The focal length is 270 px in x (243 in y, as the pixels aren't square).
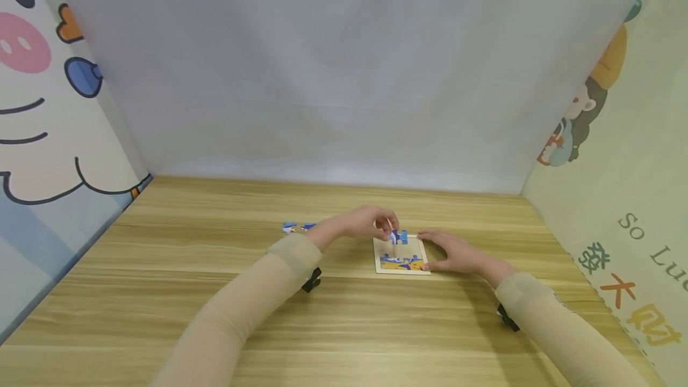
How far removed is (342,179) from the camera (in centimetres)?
73.9

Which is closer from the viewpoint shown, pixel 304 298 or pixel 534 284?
pixel 534 284

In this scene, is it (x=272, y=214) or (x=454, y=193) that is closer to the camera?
(x=272, y=214)

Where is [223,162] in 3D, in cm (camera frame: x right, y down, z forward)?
(-32.1, -9.1, 69.9)

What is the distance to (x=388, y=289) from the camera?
0.518 meters

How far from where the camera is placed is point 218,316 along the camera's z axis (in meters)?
0.299

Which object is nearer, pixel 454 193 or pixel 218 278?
pixel 218 278

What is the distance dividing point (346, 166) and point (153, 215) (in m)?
0.467

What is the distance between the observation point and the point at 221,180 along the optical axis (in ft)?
2.396

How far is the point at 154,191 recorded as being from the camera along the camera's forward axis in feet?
2.208

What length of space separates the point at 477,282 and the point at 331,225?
32.4 centimetres

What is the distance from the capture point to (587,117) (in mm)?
575

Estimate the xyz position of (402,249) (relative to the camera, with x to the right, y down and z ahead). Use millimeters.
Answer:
(115, 130, 590)

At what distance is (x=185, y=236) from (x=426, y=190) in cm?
58.0

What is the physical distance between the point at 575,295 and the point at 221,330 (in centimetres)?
61.6

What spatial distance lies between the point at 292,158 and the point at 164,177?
340mm

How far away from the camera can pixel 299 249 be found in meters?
0.394

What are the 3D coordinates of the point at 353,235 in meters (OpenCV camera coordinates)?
(0.009, 0.078, 0.478)

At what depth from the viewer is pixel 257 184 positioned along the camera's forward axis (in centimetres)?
72.7

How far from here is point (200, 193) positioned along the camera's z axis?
68.2 centimetres

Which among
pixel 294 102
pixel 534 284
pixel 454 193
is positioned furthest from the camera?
pixel 454 193

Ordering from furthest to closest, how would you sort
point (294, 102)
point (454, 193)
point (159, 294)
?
point (454, 193)
point (294, 102)
point (159, 294)

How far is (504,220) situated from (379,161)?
35.1 centimetres
